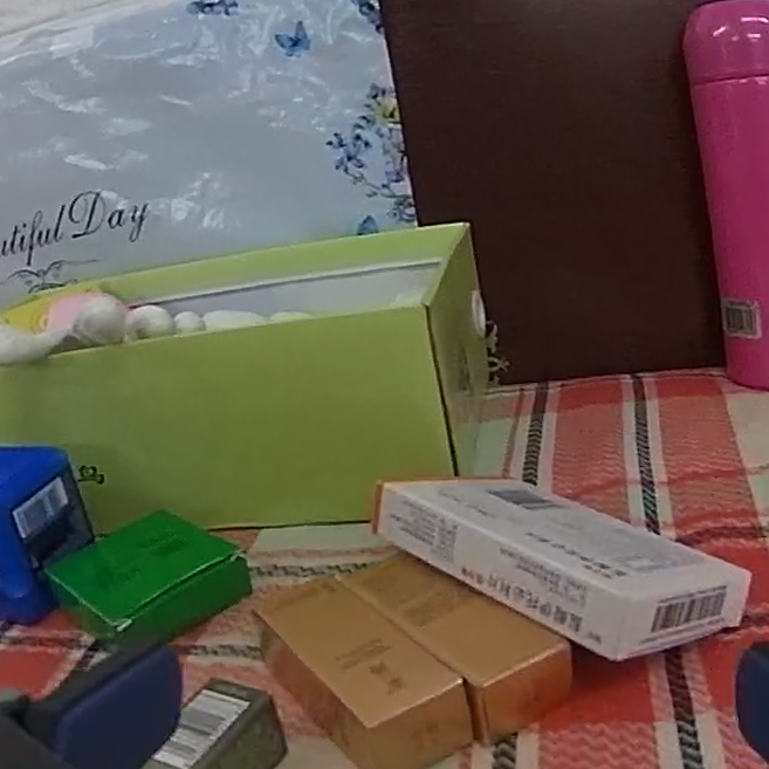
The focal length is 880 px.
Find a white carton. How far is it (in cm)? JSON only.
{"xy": [625, 591], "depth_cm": 22.9}
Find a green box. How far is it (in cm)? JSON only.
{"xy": [163, 575], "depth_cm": 30.4}
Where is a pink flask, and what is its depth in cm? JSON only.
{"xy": [748, 47], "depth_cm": 37.0}
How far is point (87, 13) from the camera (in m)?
0.462
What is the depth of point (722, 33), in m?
0.374
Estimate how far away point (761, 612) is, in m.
0.269
